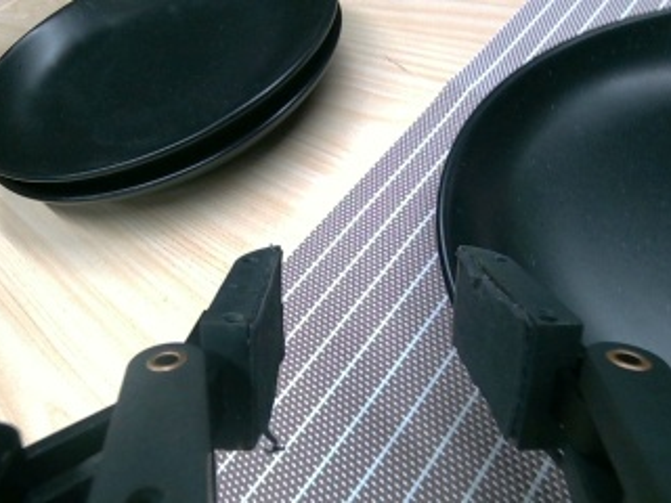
The distance from the camera to the surface at (x=378, y=311) exceeds that to the surface at (x=588, y=384) by 10.0 cm.
Of the surface at (x=663, y=246) and the surface at (x=638, y=24), the camera is closer to the surface at (x=663, y=246).
The z-distance from the camera to the surface at (x=493, y=428) is 13.6 cm.
From where the picture was taken, the surface at (x=101, y=317) is about 19.3 cm away.
The vector from the surface at (x=89, y=57) to the surface at (x=378, y=311) has a length of 26.8 cm.
The surface at (x=89, y=57) has a depth from the camera of 29.7 cm.
The surface at (x=588, y=384) and the surface at (x=638, y=24) are 18.3 cm apart.
